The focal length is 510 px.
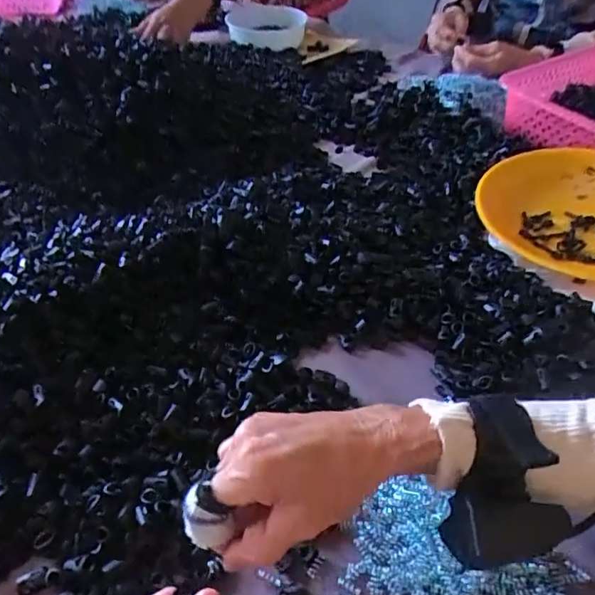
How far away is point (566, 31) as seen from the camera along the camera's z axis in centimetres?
106.1

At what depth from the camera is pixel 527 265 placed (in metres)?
0.536

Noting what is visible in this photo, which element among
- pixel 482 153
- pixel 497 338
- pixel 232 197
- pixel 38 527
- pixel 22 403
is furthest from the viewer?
pixel 482 153

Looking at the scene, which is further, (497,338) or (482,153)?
(482,153)

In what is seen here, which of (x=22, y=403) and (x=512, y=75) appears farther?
(x=512, y=75)

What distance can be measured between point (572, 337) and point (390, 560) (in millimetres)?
269

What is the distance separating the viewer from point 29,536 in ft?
1.114

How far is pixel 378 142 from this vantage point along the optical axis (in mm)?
777

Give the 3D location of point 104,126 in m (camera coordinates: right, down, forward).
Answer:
(-0.246, -0.216, 0.668)

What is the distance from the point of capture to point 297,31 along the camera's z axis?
1076 millimetres

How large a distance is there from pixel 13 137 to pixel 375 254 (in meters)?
0.463

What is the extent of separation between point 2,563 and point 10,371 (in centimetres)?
13.6

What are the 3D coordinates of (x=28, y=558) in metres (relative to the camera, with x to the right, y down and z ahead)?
(-0.184, 0.179, 0.337)

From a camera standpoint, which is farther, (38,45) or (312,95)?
(312,95)

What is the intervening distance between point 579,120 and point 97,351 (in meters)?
0.665

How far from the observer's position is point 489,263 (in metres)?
0.537

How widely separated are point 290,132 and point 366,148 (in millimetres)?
116

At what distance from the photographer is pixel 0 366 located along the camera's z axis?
38.9 centimetres

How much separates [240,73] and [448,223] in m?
0.495

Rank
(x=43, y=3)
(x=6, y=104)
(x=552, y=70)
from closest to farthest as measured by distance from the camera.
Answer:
1. (x=6, y=104)
2. (x=552, y=70)
3. (x=43, y=3)

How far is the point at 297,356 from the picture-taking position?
48.2 centimetres

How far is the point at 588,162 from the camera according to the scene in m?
0.672

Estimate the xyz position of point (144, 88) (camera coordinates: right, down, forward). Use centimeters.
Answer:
(-20.3, -27.5, 69.9)
